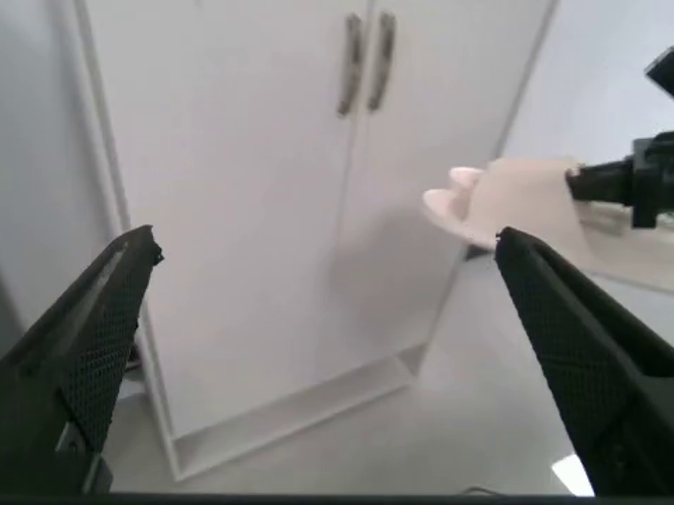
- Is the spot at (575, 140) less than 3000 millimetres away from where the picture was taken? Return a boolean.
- True
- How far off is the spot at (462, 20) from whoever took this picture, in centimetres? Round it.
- 56 centimetres.
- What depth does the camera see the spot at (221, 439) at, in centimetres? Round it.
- 86 centimetres.
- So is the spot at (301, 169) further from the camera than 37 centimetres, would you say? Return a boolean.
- True
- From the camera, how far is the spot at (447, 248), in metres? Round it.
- 0.83 metres.
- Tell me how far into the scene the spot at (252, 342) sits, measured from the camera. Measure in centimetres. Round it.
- 68 centimetres.
